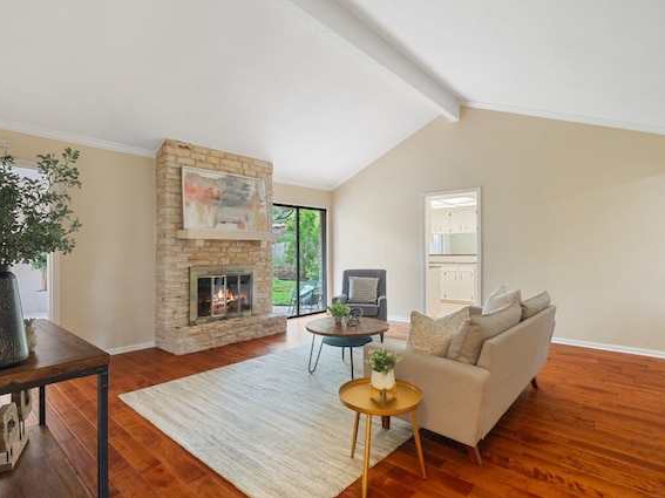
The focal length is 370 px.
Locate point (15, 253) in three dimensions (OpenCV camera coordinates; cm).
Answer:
(-133, 2, 158)

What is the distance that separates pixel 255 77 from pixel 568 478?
4410 mm

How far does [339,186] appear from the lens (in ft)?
24.2

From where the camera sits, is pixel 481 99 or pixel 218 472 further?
pixel 481 99

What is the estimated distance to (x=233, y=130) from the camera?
4.98m

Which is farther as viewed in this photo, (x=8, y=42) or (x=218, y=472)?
(x=8, y=42)

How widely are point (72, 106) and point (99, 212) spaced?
48.7 inches

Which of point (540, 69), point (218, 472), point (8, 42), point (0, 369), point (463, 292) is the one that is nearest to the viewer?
point (0, 369)

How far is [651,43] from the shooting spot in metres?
2.70

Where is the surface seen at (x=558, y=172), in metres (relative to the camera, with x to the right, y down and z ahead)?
(3.07, -1.03, 4.94)

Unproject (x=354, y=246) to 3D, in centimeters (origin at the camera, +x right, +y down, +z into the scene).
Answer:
(44, -5, 713)

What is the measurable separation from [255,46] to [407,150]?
134 inches

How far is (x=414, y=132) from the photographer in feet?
20.6

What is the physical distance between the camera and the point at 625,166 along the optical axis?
14.8 ft

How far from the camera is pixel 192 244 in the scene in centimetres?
502

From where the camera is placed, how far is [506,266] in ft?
17.6

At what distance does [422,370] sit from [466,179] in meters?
4.16

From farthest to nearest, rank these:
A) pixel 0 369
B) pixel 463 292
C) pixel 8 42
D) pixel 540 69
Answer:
pixel 463 292 > pixel 540 69 > pixel 8 42 > pixel 0 369

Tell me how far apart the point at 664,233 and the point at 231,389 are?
5.15 m

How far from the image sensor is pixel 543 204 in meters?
5.06

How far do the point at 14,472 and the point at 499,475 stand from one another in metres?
2.65

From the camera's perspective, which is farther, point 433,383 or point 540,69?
point 540,69

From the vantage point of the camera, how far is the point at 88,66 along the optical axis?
11.4 feet
